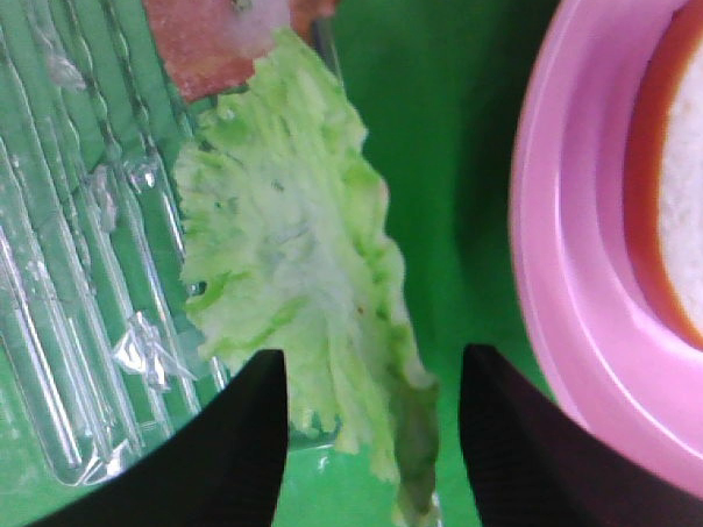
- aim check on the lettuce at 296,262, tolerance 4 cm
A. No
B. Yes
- B
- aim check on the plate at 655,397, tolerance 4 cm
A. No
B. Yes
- A
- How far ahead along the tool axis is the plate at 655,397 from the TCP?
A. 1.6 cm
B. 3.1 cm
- B
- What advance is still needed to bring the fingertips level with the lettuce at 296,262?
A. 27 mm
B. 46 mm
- B
